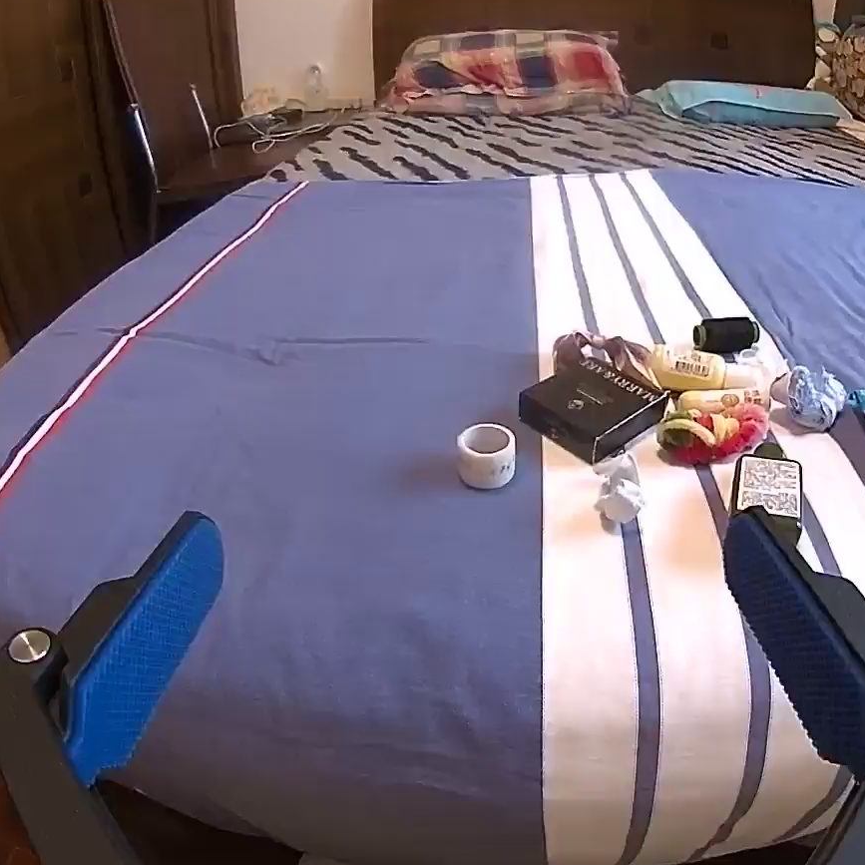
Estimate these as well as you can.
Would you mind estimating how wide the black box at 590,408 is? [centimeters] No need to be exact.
Around 7 cm, I'd say.
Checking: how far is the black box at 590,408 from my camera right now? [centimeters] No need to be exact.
Approximately 39 cm.
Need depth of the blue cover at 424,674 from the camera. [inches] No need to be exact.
Its depth is about 10 in.
